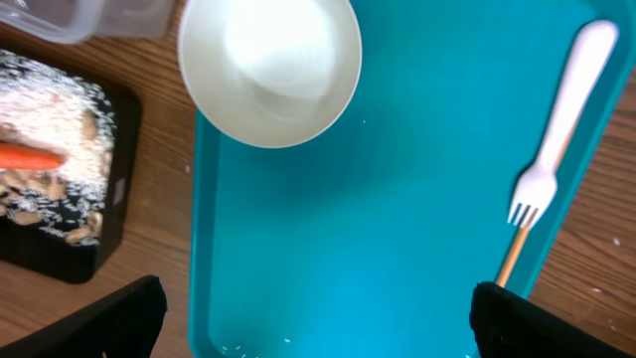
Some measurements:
Operator: With a tolerance of 40 mm, is the gripper pointed at the white bowl @ <270, 53>?
[a] Yes
[b] No
Robot: [b]
Operator: On the wrist camera, does the arm need to shift up or down to be pointed dead at the white fork @ <597, 36>?
[a] down
[b] up
Robot: [b]
Operator: left shift needed to align gripper with the carrot @ <21, 157>?
[a] Yes
[b] No
Robot: [a]
Operator: Please report the left/right offset of the white fork @ <597, 36> from the gripper.
[a] right by 189 mm
[b] left by 189 mm
Robot: [a]
Operator: is the teal tray @ <352, 232> more right than the gripper fingers
[a] No
[b] Yes
Robot: [b]
Operator: What forward advance puts the fingertips level with the white bowl @ <270, 53>?
[a] 90 mm
[b] 413 mm
[c] 192 mm
Robot: [c]
